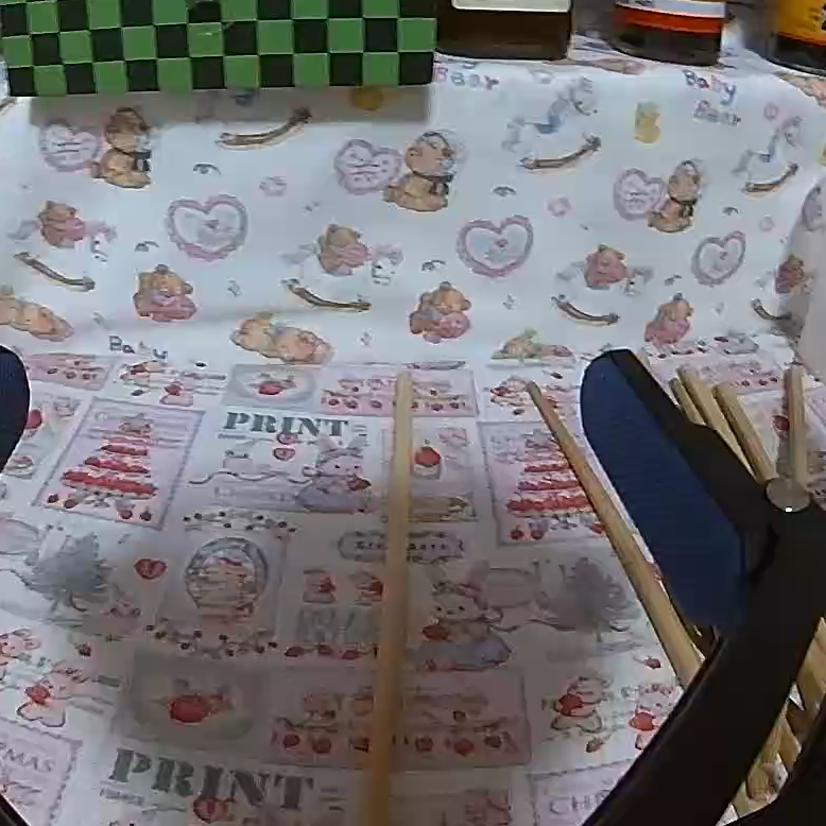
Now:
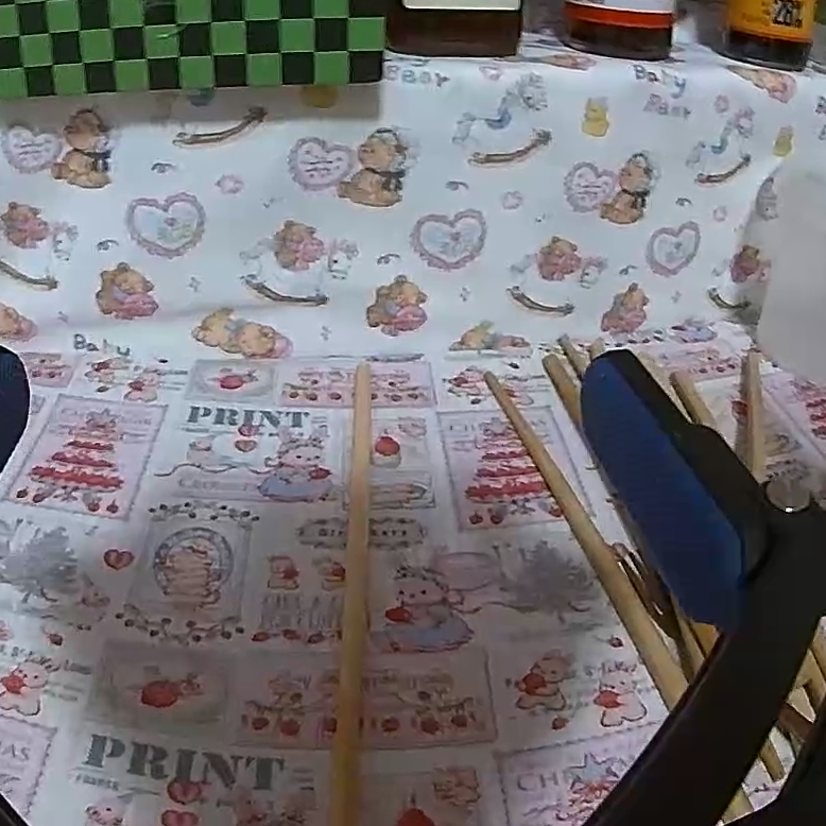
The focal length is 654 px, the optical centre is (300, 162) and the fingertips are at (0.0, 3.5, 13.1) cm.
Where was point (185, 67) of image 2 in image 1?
[229, 66]
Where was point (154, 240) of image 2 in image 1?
[194, 242]
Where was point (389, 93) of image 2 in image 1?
[438, 96]
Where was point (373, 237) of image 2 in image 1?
[418, 242]
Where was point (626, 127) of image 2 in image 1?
[676, 134]
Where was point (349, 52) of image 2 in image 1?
[399, 53]
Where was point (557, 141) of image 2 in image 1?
[607, 147]
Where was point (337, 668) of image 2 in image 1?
[372, 685]
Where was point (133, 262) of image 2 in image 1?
[172, 264]
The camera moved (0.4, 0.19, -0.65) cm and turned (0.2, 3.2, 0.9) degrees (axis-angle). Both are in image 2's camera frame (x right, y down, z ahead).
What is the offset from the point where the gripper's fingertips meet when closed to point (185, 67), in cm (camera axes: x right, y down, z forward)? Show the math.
Same point in image 1: (229, 66)
Lens distortion: small
Without the rotation = (229, 66) rotated by (-0.2, -3.2, -0.9) degrees = (190, 69)
Parallax in x = 190 - 185 = 5 px, too small to triangulate
Estimated depth: about 25.3 cm
Right of the camera = (x - centre x) * depth / focal length = (185 - 300) * 25.3 / 654 = -4.4 cm
Down from the camera = (y - centre y) * depth / focal length = (67 - 162) * 25.3 / 654 = -3.7 cm
Offset = (right, down, depth) - fingertips = (-4.4, -3.7, 25.3) - (0.0, 3.5, 13.1) = (-4.4, -7.2, 12.2) cm
Between the fingers? no
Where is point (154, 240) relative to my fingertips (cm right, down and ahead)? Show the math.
Same point in image 1: (194, 242)
Lens distortion: small
Without the rotation = (194, 242) rotated by (-0.2, -3.2, -0.9) degrees = (157, 247)
Parallax in y = 247 - 240 = 7 px, too small to triangulate
Estimated depth: about 29.6 cm
Right of the camera = (x - centre x) * depth / focal length = (154 - 300) * 29.6 / 654 = -6.6 cm
Down from the camera = (y - centre y) * depth / focal length = (240 - 162) * 29.6 / 654 = 3.5 cm
Offset = (right, down, depth) - fingertips = (-6.6, 3.5, 29.6) - (0.0, 3.5, 13.1) = (-6.6, 0.0, 16.5) cm
Between the fingers? no
